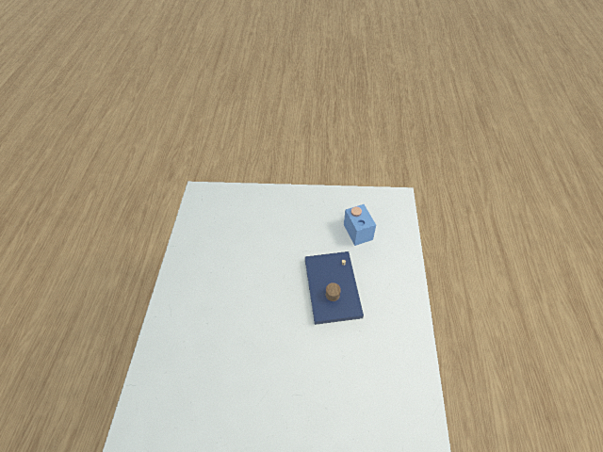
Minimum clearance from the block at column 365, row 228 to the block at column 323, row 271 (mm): 37 mm
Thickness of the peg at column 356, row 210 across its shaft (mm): 29 mm
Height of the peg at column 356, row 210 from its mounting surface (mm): 9 mm
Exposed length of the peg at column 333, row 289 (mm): 31 mm
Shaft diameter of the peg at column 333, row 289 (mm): 37 mm
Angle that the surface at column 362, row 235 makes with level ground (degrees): 90°
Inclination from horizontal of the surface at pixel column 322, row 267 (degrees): 0°
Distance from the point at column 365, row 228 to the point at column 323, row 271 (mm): 165 mm
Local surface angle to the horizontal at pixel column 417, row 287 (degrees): 0°
